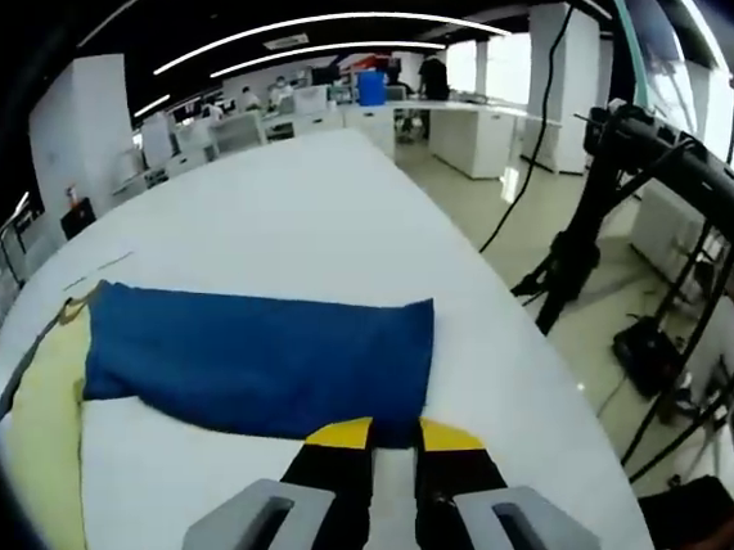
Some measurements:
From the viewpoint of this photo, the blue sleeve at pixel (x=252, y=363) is 15.6 cm away.
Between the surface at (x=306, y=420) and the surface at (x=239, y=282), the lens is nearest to the surface at (x=306, y=420).
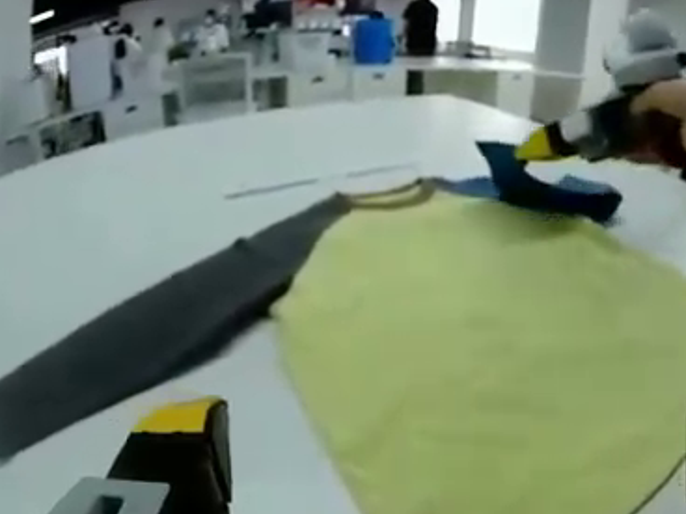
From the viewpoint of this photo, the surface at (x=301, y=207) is 46.9 cm away.
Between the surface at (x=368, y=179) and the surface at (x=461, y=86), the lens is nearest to the surface at (x=368, y=179).
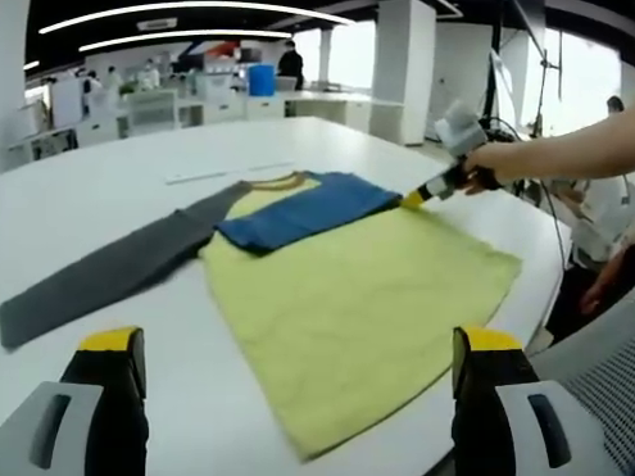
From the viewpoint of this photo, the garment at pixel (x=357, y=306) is 25.9 cm away.
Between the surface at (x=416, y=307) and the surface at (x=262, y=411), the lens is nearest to the surface at (x=262, y=411).
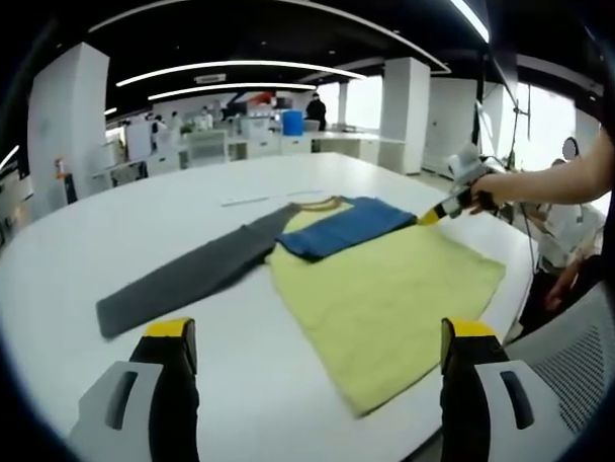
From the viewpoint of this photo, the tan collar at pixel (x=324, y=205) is 50.3 cm away.
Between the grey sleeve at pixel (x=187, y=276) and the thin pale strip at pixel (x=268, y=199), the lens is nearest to the grey sleeve.
